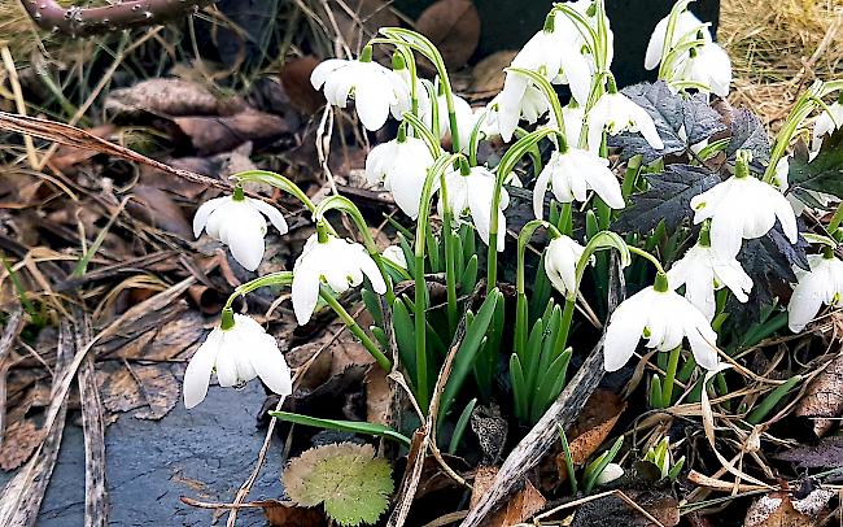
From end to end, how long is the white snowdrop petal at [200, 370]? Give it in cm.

Around 2.2 cm.

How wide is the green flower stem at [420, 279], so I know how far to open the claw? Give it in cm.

Around 0.3 cm.

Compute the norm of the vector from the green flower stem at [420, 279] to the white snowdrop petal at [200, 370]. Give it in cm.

Around 6.9 cm.

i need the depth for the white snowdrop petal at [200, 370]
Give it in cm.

Around 38.6 cm.

